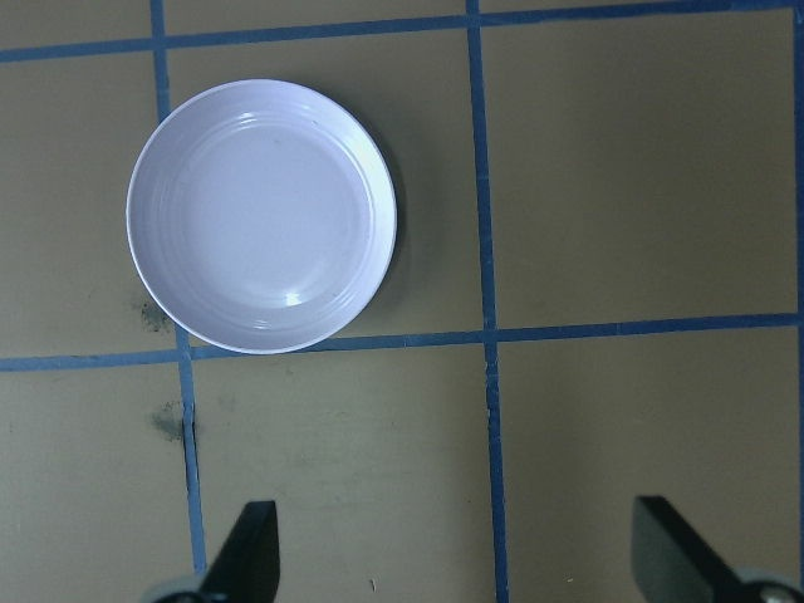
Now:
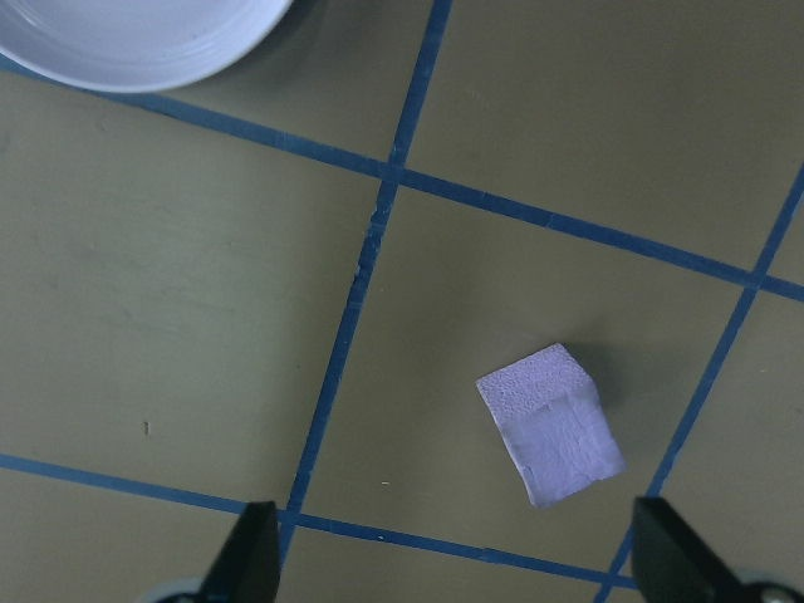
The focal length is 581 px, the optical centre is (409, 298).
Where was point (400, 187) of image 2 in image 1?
[498, 344]
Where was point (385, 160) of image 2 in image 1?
[481, 328]
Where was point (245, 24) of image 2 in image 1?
[365, 277]
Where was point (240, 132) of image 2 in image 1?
[379, 345]
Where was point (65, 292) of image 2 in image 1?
[291, 495]
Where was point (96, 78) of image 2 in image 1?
[285, 344]
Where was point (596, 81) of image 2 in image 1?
[609, 223]
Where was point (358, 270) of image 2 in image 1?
[489, 413]
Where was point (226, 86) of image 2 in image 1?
[362, 318]
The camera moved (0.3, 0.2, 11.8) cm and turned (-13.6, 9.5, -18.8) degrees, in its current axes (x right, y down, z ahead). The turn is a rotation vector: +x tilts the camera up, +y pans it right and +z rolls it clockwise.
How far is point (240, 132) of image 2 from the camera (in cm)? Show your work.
In image 1: (379, 345)
Lens distortion: small
Without the rotation = (379, 345) rotated by (13.6, -9.5, 18.8) degrees = (290, 179)
Parallax in x = 290 - 240 = 50 px
Pixels from centre = 290 - 409 = -119 px
Depth = (focal length * move right - pixels from centre * move ahead) / parallax = (581 * 0.3 - (-119) * 11.8) / 50 = (174.3 - (-1404.2)) / 50 = 1578.5 / 50 = 31.6 cm
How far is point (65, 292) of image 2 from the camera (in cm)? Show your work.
In image 1: (291, 495)
Lens distortion: small
Without the rotation = (291, 495) rotated by (13.6, -9.5, 18.8) degrees = (158, 295)
Parallax in x = 158 - 65 = 93 px
Pixels from centre = 158 - 409 = -251 px
Depth = (focal length * move right - pixels from centre * move ahead) / parallax = (581 * 0.3 - (-251) * 11.8) / 93 = (174.3 - (-2961.8)) / 93 = 3136.1 / 93 = 33.7 cm
